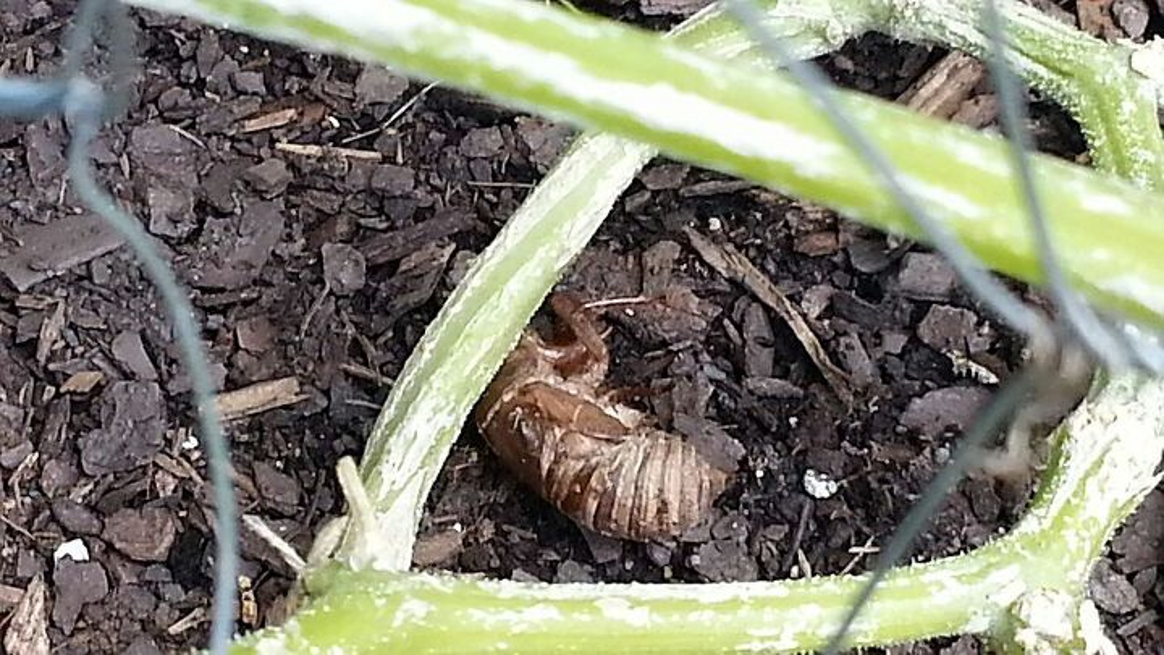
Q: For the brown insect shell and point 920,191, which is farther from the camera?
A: The brown insect shell
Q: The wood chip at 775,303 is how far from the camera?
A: 23.9 centimetres
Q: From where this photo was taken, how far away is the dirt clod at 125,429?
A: 23.0 centimetres
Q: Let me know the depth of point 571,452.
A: 22.7 centimetres
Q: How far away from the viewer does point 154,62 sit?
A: 24.3 centimetres
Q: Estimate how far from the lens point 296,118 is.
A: 24.3 centimetres
